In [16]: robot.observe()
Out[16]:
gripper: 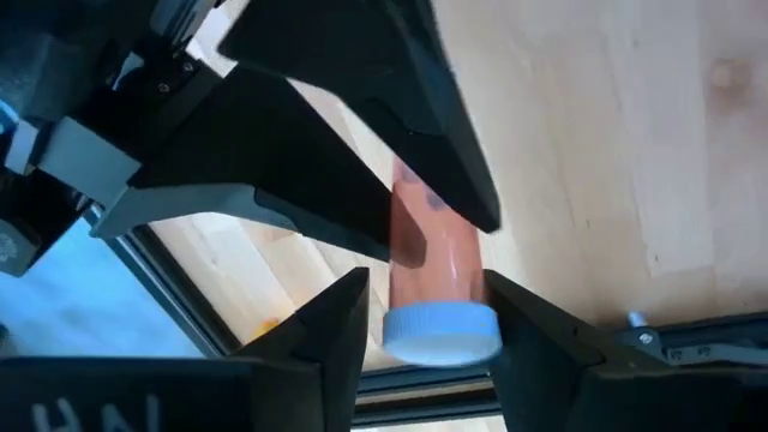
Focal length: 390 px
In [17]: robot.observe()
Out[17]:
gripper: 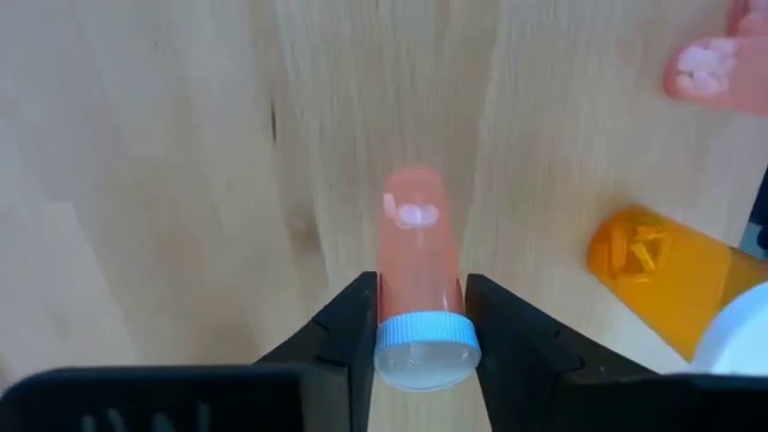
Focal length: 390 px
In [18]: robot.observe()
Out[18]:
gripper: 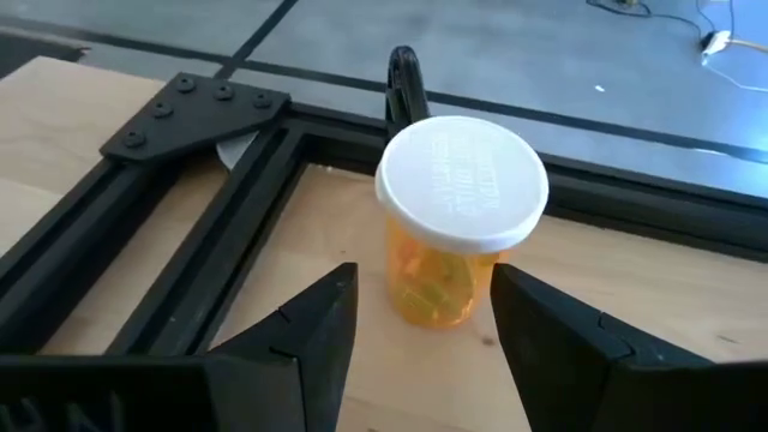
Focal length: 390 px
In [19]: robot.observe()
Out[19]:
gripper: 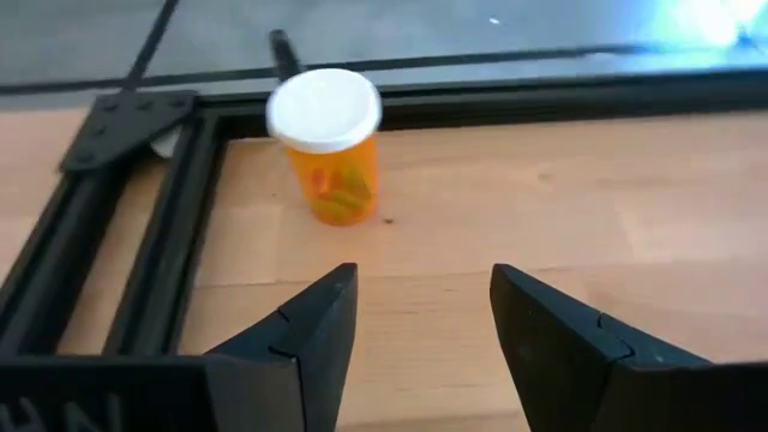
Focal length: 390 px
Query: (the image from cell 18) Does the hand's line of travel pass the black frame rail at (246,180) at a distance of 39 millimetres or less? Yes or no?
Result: No.
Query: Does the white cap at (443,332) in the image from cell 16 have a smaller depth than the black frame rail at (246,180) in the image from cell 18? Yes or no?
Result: Yes.
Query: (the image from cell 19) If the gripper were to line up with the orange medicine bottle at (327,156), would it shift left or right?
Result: Left.
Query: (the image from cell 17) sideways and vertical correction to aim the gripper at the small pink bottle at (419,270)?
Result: Left: 2 millimetres, up: 10 millimetres.
